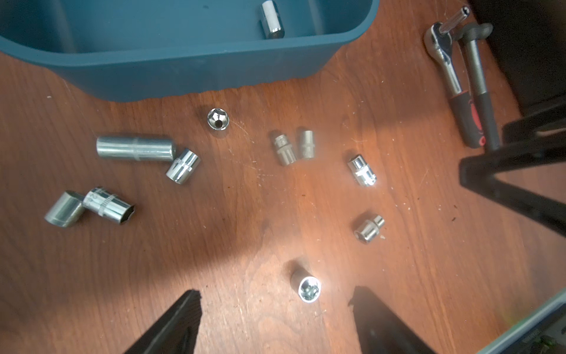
- A lid slides in horizontally and hides the small socket located at <284, 146> only after hiding the ratchet handle located at <462, 106>. From which side of the image does it enter: right or left?
- right
- If I flick the ratchet handle located at <462, 106> sideways toward whichever left-or-right border of the image is farthest, does it go right or left?
- left
